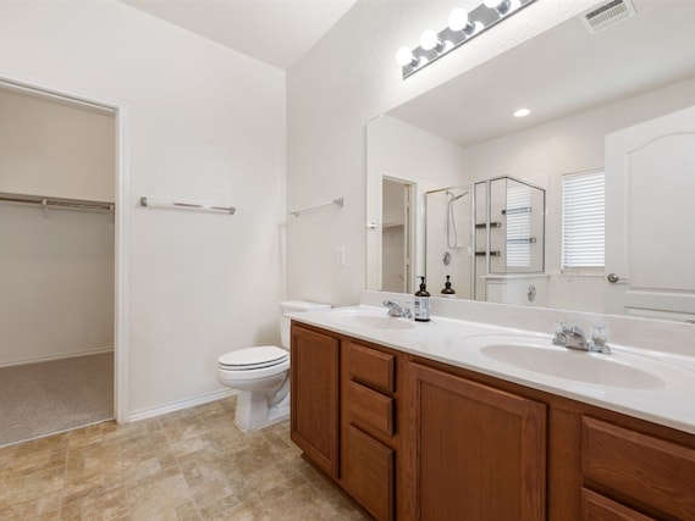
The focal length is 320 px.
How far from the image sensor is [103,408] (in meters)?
2.21

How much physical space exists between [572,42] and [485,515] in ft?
5.19

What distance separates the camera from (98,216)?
348 centimetres

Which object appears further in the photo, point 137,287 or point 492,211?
point 137,287

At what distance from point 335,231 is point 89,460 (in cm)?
191

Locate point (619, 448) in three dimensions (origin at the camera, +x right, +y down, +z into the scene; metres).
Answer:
(0.53, 0.37, 0.63)

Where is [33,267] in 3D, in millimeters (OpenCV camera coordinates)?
(-3171, 73, 3135)

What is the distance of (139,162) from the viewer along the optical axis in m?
2.13

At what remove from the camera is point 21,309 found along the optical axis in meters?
3.09

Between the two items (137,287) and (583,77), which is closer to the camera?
(583,77)

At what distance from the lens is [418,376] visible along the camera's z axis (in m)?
1.04

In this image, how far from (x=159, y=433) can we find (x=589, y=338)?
2293mm

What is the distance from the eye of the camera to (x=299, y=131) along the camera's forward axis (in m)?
2.65

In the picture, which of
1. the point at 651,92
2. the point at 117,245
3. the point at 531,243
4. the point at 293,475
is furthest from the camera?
the point at 117,245

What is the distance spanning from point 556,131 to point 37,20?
2803 millimetres

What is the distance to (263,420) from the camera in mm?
2048

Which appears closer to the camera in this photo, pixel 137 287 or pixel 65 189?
pixel 137 287

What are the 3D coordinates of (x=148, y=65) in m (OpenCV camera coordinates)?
(-1.38, -1.36, 2.17)

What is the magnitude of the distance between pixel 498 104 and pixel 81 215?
13.4ft

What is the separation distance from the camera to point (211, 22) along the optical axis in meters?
2.24

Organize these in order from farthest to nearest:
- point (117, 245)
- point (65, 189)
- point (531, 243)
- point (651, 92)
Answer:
point (65, 189)
point (117, 245)
point (531, 243)
point (651, 92)

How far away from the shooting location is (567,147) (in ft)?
3.94

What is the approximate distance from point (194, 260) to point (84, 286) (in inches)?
80.6
